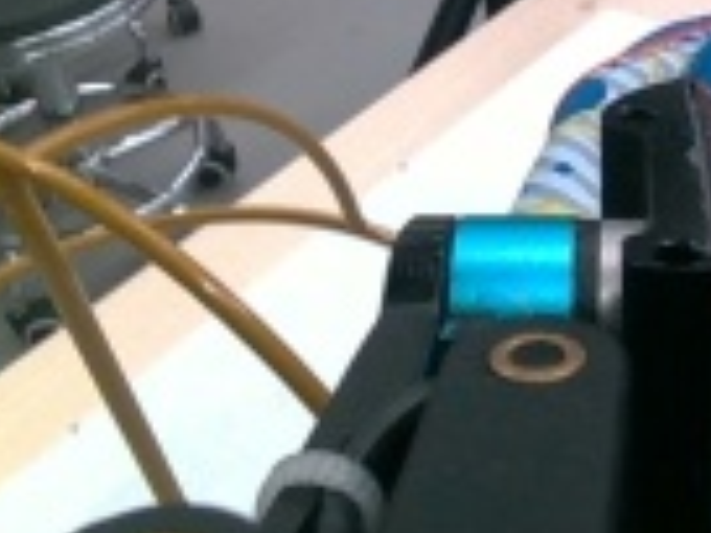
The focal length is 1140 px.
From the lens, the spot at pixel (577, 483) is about 0.06 meters away.
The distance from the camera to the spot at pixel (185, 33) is 1.97 meters.
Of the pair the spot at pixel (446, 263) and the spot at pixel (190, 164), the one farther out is the spot at pixel (190, 164).
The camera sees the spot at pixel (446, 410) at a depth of 0.07 meters.
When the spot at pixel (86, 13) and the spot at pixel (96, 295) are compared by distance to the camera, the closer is the spot at pixel (86, 13).
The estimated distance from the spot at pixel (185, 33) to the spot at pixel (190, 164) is 0.49 meters.
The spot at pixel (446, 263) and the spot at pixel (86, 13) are 1.23 meters apart.
